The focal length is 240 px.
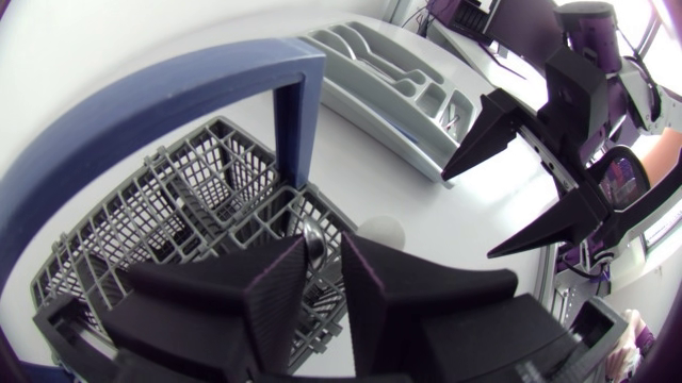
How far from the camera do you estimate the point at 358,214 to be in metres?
0.278

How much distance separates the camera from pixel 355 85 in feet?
1.273

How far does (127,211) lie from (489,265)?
1.338 feet

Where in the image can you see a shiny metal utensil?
(314, 244)

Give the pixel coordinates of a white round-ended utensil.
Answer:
[379, 231]

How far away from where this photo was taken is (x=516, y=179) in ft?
1.333

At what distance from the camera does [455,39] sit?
884 mm

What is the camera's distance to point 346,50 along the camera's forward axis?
0.422 meters

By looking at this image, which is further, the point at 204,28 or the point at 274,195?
the point at 204,28

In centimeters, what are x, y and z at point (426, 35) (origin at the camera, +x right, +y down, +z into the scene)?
(54.4, -78.5, 113.5)

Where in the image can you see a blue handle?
[160, 96]

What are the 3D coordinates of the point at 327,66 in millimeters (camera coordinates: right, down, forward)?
(-6, -188, 394)

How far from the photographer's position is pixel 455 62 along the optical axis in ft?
2.219

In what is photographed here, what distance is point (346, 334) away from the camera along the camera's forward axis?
0.654 ft

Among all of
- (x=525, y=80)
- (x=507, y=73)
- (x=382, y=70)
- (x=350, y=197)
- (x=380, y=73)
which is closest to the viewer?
(x=350, y=197)

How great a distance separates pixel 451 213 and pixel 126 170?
0.448m

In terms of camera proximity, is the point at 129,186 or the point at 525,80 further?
the point at 525,80

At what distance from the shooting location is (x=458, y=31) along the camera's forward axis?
0.971 meters

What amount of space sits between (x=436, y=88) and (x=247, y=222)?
446 millimetres

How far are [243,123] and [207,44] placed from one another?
271mm
